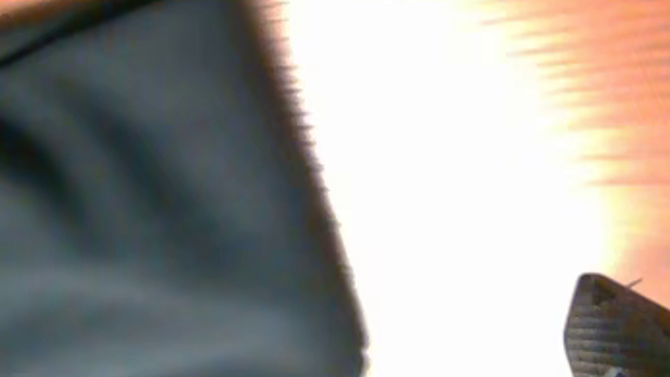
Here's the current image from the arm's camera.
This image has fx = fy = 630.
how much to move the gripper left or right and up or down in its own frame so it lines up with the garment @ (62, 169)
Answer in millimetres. Left 66 mm, then down 39 mm.
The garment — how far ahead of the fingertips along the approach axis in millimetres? About 112 mm.
